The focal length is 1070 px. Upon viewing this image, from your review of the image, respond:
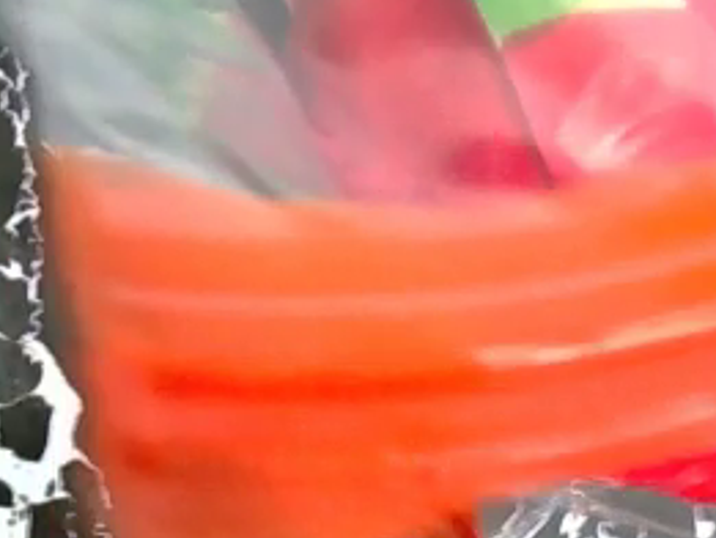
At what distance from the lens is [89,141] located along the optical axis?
0.181 m

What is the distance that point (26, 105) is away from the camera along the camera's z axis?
174 millimetres

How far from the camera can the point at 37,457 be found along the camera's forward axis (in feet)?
0.564

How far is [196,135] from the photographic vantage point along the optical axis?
19.2 centimetres

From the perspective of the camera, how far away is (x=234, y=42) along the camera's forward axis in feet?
0.646

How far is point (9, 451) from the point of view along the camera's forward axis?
0.169m

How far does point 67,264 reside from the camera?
7.01 inches

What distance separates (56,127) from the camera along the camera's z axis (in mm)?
177
